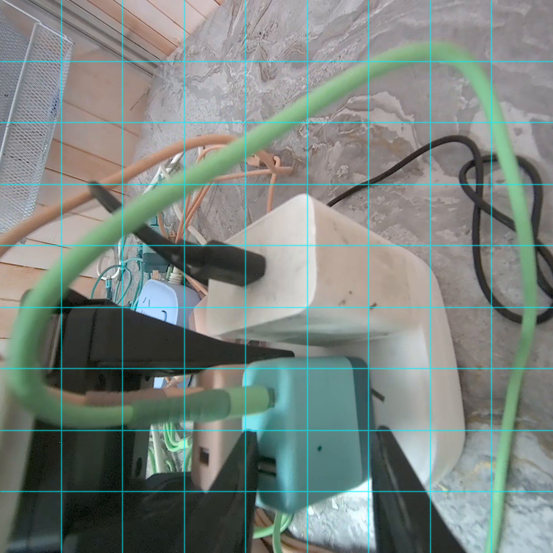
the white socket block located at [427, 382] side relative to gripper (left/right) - Right
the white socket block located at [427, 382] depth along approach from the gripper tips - 1.8 cm
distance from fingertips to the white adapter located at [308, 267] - 5.4 cm
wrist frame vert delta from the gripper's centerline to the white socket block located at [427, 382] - 0.6 cm up
